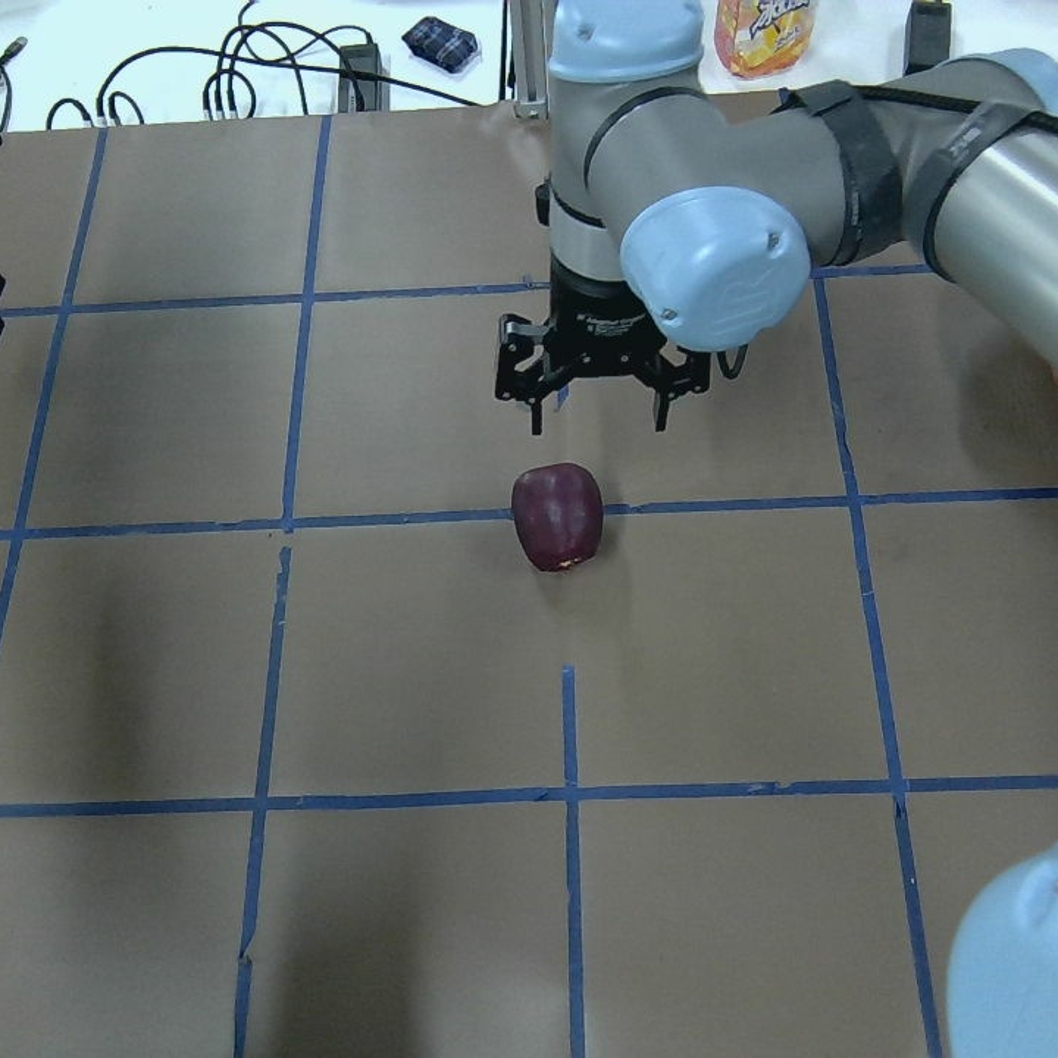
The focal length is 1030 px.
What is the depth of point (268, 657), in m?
0.84
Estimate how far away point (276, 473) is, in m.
0.92
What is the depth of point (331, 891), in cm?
76.7
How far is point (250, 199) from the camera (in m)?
1.05
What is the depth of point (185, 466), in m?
0.93
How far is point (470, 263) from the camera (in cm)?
99.8
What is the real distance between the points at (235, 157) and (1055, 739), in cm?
95.1
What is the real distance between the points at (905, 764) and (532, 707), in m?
0.29
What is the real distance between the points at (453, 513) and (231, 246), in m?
0.39
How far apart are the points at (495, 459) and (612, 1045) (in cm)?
47.2
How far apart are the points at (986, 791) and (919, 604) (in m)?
0.15
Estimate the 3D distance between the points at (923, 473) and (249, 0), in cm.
101.6
